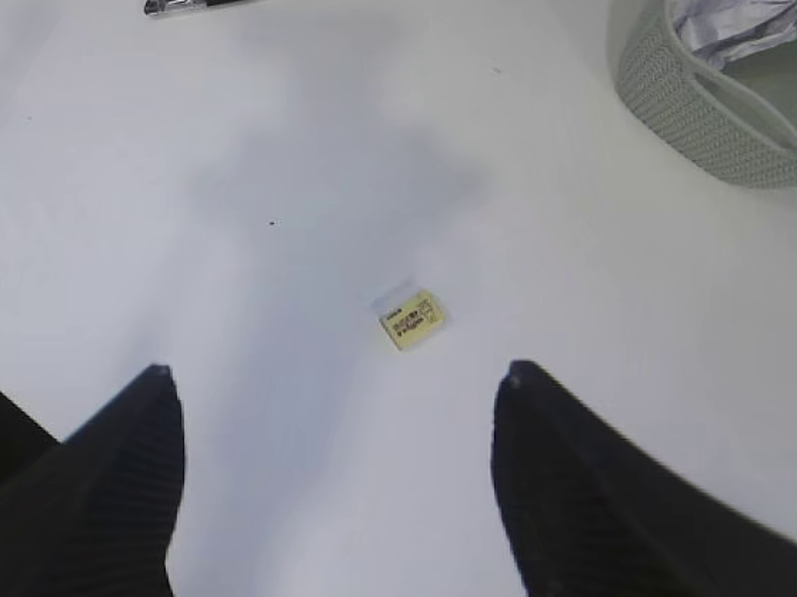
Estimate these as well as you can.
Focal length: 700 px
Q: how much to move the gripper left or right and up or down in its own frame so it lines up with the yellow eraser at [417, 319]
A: Right 5.2cm, down 14.1cm
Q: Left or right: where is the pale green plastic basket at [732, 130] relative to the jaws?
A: Right
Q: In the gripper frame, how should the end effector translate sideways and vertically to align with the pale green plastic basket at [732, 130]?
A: Right 22.1cm, down 3.5cm
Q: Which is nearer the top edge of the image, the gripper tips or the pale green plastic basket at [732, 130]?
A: The pale green plastic basket at [732, 130]
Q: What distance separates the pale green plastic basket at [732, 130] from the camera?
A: 38.6cm
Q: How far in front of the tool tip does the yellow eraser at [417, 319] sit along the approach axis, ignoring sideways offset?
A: 25.1cm
